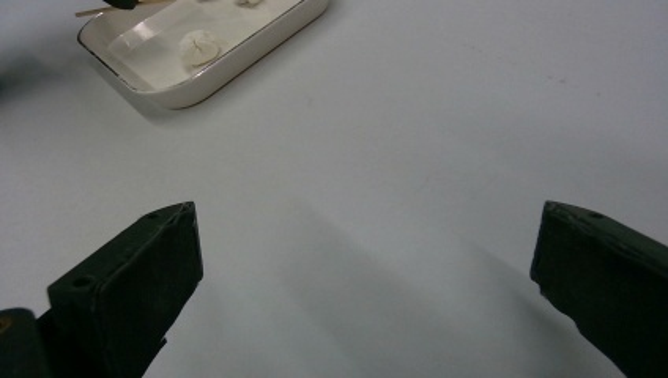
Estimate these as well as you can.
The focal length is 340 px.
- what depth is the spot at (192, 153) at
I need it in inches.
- Roughly 6.8 inches.
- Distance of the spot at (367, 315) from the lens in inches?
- Roughly 4.4 inches.
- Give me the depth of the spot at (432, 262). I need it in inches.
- Roughly 4.6 inches.
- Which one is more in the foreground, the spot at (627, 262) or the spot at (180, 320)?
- The spot at (627, 262).
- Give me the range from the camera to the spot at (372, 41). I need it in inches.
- Roughly 7.8 inches.
